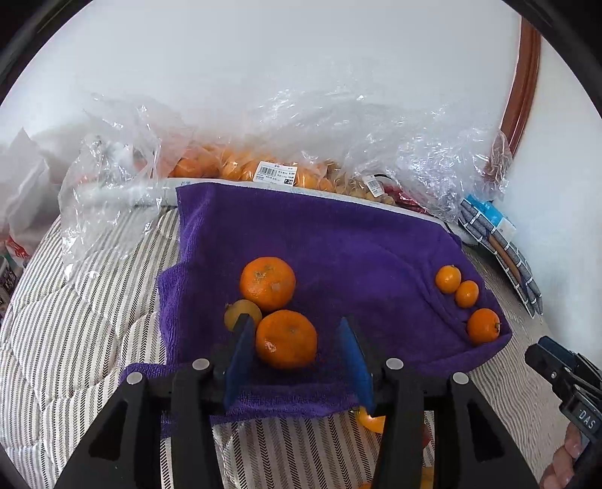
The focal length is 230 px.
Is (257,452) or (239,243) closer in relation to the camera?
(257,452)

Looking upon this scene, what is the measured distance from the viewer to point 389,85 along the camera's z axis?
30.9cm

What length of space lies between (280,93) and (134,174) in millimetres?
253

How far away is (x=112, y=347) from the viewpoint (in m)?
0.119

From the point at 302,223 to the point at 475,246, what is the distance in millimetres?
401

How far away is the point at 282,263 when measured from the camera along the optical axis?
0.558ft

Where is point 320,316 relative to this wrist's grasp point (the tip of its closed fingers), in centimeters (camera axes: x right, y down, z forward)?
(1.9, 0.9, 4.8)

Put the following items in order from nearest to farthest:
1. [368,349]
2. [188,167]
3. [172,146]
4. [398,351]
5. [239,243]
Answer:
[368,349], [398,351], [239,243], [172,146], [188,167]

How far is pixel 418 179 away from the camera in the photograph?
1.110ft

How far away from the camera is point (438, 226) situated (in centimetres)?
30.0

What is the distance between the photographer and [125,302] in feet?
0.482

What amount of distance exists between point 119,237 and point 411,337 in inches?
12.05

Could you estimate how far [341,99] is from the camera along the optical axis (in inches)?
12.47

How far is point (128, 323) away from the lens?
0.450 feet

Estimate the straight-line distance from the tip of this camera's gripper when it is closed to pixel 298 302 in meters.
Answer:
0.052

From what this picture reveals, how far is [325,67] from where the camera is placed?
28.2 cm

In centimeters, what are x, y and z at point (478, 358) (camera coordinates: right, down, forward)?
(16.5, 8.9, 14.8)

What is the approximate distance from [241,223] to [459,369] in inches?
9.32

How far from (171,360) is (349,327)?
0.089 metres

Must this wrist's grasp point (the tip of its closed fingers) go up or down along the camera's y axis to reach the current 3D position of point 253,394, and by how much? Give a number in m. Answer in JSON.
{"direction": "down", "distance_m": 0.031}

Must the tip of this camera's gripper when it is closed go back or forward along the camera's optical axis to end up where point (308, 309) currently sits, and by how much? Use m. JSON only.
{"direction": "forward", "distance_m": 0.051}

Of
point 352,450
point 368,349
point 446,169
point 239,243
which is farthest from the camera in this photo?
point 446,169

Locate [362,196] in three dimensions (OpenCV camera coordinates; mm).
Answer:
(96, -94, 321)

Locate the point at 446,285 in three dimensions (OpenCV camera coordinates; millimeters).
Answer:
(172, 29, 226)

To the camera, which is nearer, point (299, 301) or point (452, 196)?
point (299, 301)

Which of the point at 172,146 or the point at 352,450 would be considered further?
the point at 172,146
